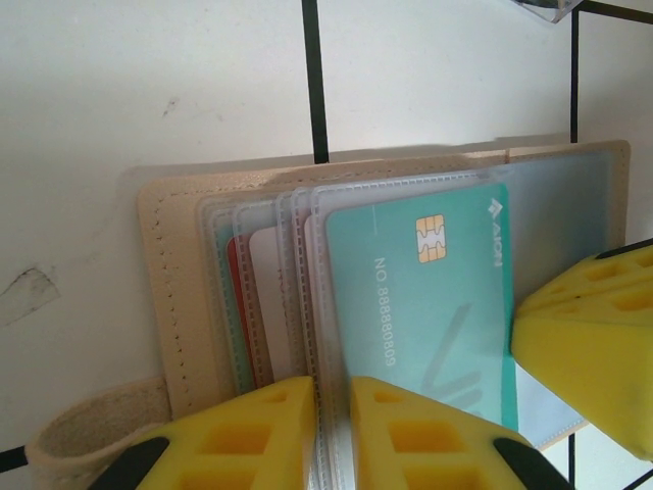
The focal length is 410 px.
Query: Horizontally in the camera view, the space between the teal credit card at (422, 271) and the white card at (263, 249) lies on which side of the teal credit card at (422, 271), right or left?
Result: Left
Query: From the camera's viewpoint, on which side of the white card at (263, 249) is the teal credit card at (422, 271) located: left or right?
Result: Right
